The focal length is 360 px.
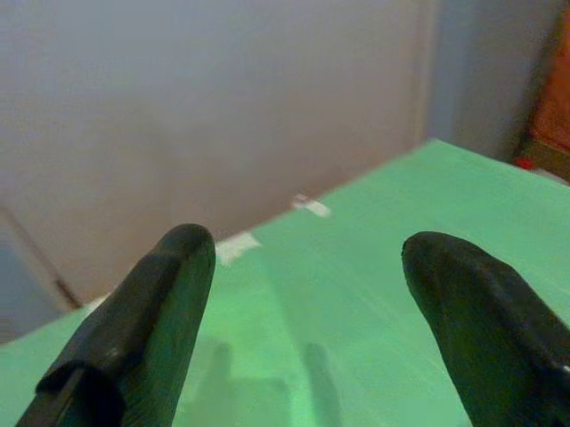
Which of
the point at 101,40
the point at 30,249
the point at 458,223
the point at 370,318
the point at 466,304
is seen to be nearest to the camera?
the point at 466,304

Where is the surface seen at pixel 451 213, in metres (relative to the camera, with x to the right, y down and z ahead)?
(0.179, -0.002, 0.401)

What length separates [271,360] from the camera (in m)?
0.285

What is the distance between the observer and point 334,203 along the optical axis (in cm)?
43.6

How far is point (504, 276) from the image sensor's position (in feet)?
0.234

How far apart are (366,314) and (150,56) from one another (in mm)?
537

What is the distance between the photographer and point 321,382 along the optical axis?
0.878ft

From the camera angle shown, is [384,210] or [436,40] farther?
[436,40]

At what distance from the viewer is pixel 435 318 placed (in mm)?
88

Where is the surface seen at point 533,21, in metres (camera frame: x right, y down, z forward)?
(0.570, -0.455, 0.842)

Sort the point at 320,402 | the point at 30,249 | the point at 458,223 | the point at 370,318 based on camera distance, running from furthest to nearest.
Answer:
1. the point at 30,249
2. the point at 458,223
3. the point at 370,318
4. the point at 320,402

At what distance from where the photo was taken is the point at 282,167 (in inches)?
32.46

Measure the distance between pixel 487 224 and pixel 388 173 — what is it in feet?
0.450

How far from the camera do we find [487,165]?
466 millimetres

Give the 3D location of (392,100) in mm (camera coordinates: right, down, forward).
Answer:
(239, -270, 840)

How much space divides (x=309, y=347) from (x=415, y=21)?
0.750 metres

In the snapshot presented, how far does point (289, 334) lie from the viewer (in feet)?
0.989

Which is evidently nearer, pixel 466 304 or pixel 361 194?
pixel 466 304

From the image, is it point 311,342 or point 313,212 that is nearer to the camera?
point 311,342

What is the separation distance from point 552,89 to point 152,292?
43.20 inches

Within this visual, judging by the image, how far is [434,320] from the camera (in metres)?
0.088

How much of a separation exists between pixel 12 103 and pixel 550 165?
1168 millimetres

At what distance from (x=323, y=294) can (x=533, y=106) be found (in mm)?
945
